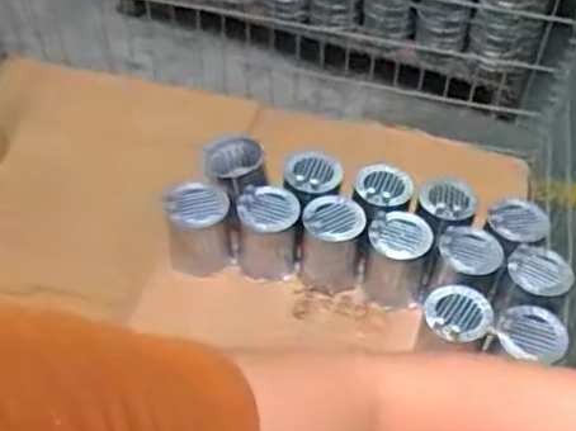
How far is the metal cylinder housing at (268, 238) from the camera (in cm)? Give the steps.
Endpoints: (268, 185), (268, 280)
Physical size ≈ 14.1 cm
Size in pixels = 280 - 185 = 95 px
Focal length ≈ 730 px
Depth = focal length · physical size / size in pixels = 730 · 14.1 / 95 = 108.3 cm
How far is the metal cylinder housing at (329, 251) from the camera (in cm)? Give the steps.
Endpoints: (335, 195), (332, 294)
Physical size ≈ 14.8 cm
Size in pixels = √((335 - 332)² + (294 - 195)²) = 99 px
Depth = focal length · physical size / size in pixels = 730 · 14.8 / 99 = 109.1 cm
